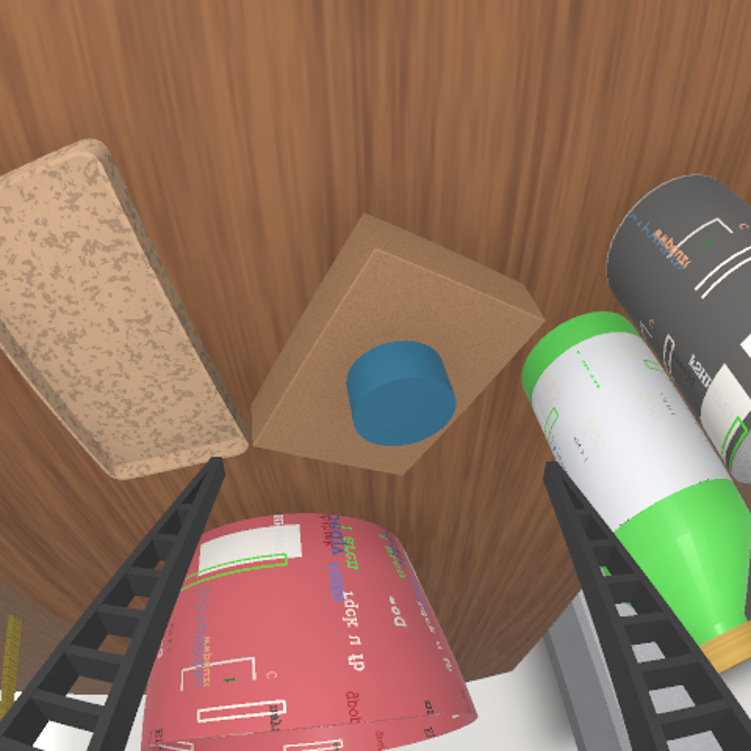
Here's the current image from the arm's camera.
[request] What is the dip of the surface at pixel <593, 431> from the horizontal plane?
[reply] 90°
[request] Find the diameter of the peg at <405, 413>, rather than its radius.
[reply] 1.5 in
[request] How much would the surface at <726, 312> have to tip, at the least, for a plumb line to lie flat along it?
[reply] 0°
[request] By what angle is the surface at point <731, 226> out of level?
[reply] 90°
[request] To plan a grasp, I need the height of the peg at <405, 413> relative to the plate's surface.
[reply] 0.7 in
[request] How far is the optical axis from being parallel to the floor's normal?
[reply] 47°
